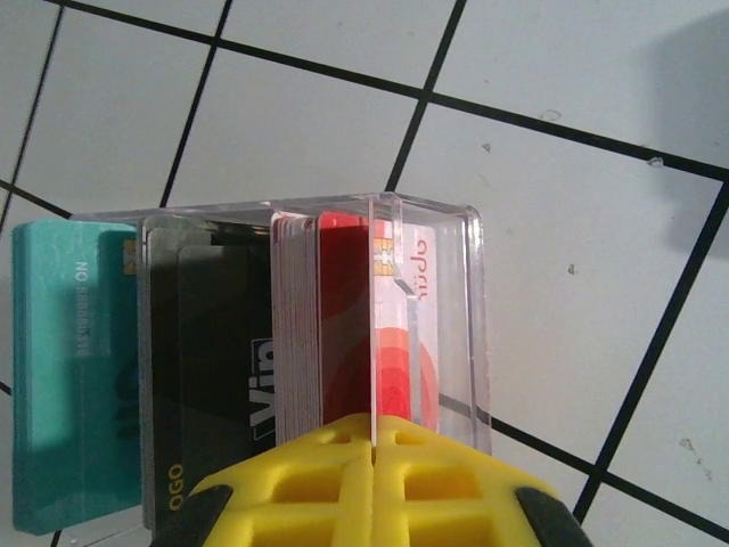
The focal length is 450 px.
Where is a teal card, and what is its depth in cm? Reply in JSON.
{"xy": [74, 268], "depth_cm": 12.7}
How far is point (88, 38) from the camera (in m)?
0.22
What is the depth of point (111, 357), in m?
0.13
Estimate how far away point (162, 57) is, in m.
0.20
